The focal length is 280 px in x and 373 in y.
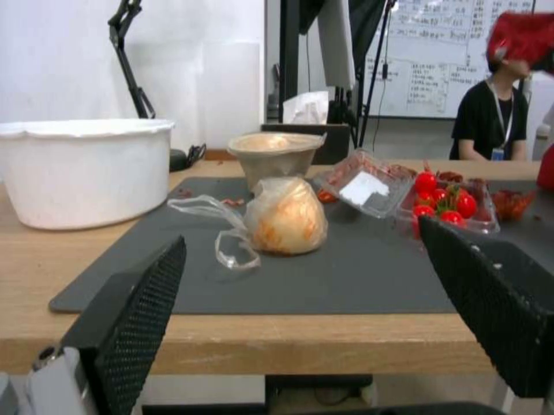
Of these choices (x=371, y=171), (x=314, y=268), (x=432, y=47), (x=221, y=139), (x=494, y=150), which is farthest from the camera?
(x=432, y=47)

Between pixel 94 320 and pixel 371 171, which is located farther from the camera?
pixel 371 171

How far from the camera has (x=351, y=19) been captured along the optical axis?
1.26 m

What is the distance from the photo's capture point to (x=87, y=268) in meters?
0.27

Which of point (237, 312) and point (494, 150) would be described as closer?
point (237, 312)

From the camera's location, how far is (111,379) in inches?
2.66

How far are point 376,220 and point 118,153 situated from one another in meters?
0.34

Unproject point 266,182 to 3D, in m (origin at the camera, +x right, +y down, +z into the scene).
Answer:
(-0.009, -0.023, 0.304)

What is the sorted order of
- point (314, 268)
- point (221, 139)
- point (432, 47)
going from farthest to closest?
1. point (432, 47)
2. point (221, 139)
3. point (314, 268)

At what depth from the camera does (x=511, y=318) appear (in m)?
0.07

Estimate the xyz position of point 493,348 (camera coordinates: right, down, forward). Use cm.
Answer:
(6.3, 3.0, 8.1)

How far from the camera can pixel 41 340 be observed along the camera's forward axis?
0.19 m

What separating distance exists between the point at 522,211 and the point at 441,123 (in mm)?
2718

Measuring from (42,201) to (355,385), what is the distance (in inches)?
45.53

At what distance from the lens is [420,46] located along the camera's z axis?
2.40 meters

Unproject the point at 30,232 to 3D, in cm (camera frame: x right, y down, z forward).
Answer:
(-29.6, 1.9, 33.7)

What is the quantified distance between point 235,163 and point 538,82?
10.021 ft

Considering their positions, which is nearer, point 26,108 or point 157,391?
point 26,108

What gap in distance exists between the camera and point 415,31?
237.3 centimetres

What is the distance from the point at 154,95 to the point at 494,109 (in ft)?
6.37

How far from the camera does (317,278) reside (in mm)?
256

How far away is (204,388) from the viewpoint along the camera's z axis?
1060 millimetres

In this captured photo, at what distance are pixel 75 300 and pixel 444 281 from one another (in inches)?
10.05
